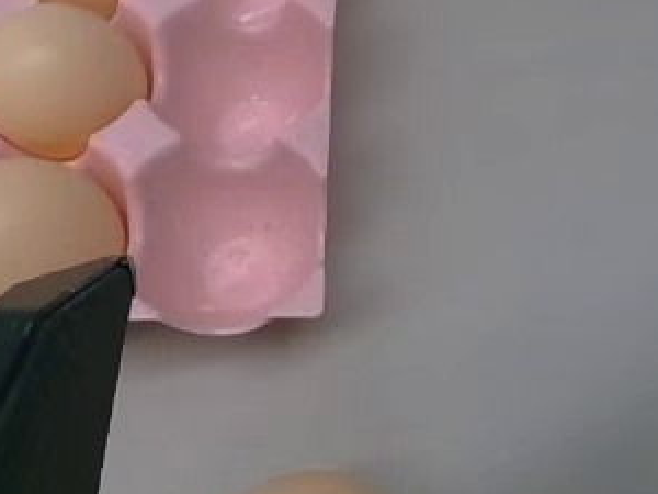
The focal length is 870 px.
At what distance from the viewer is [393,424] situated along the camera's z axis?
7.40 inches

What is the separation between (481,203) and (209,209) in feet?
0.225

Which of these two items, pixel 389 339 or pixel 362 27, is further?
pixel 362 27

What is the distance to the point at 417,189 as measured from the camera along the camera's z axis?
0.226 m

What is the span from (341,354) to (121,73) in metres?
0.086

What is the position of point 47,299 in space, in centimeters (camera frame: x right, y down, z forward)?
(-2.6, 0.5, 8.1)

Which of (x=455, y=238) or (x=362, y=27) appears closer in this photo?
(x=455, y=238)

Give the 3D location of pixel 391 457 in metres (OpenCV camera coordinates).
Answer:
(0.013, 0.045, 0.184)

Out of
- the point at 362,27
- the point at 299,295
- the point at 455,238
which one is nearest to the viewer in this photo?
the point at 299,295

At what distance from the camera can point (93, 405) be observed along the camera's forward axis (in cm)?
8.6

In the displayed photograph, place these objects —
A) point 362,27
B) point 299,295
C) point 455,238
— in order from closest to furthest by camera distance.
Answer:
point 299,295 < point 455,238 < point 362,27

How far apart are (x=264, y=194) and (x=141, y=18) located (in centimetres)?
5.7

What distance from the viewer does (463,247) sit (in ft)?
0.701

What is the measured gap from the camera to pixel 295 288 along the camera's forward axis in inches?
7.34

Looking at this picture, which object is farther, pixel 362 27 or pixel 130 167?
pixel 362 27

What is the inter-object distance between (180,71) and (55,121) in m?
0.038

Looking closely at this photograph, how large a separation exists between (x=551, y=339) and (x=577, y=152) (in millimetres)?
57

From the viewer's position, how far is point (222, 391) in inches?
7.82

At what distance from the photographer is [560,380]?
18.9 cm

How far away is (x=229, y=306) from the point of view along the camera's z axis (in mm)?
206

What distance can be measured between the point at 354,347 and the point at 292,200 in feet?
0.123

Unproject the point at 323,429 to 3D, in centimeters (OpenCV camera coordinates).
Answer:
(-0.1, 4.0, 19.0)

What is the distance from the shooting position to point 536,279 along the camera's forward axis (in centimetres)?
20.5
